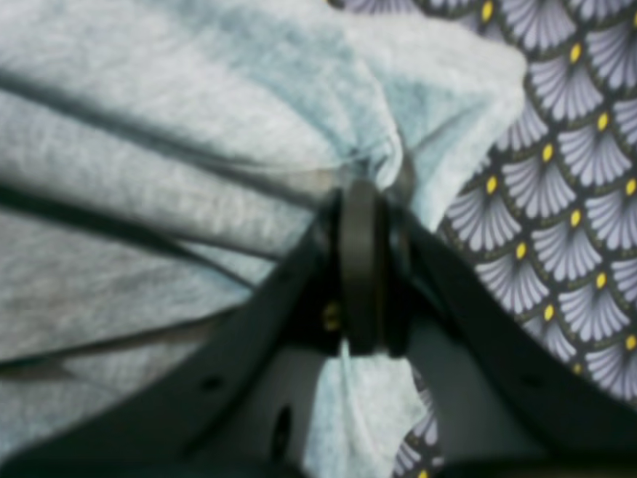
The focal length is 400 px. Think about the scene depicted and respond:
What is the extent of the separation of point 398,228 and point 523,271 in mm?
82

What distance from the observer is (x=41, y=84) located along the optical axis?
0.402 ft

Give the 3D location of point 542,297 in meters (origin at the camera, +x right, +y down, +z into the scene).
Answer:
(0.090, 0.023, 0.149)

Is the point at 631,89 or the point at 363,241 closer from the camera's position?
the point at 363,241

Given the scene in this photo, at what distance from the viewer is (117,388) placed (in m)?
0.13

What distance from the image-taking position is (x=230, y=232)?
0.410 feet

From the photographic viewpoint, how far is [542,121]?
142 mm

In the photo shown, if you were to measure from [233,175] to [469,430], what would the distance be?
9.4 cm

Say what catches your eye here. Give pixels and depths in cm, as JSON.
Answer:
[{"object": "table", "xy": [635, 202], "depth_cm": 14.5}]

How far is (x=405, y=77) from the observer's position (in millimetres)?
121

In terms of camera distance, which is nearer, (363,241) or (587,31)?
(363,241)

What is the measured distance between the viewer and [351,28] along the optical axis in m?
0.12

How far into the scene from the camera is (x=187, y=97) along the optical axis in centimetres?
12.4

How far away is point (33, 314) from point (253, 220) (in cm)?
7.0

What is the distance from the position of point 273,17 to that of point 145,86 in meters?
0.04

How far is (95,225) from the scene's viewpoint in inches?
5.01

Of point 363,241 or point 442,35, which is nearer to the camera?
point 363,241

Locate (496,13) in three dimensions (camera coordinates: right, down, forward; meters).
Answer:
(0.065, -0.082, 0.138)
